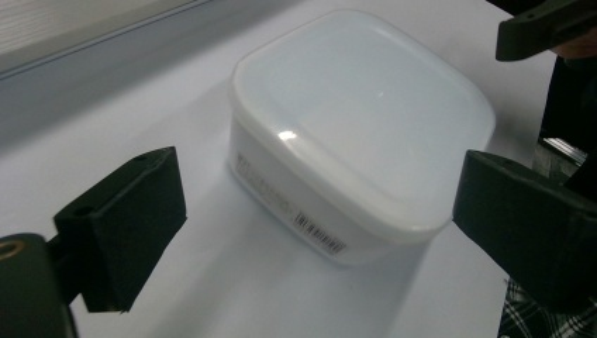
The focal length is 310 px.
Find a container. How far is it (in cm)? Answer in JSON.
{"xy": [359, 134], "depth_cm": 13.2}
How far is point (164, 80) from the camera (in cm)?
20.1
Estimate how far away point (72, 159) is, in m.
0.157
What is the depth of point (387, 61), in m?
0.167
